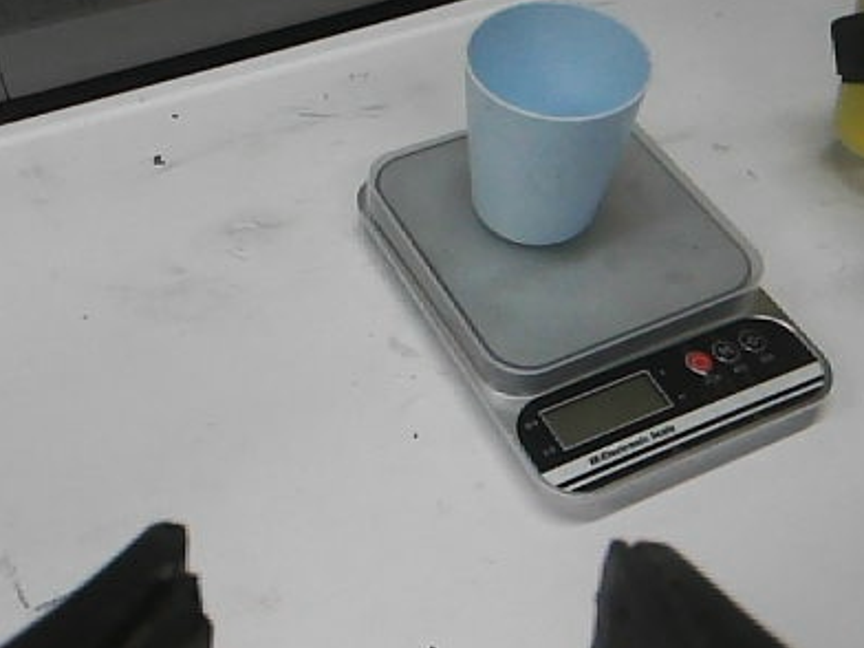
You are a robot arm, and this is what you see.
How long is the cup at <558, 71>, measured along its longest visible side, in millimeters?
100 mm

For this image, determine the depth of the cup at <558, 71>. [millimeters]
473 mm

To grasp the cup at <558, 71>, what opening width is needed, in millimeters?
66 mm

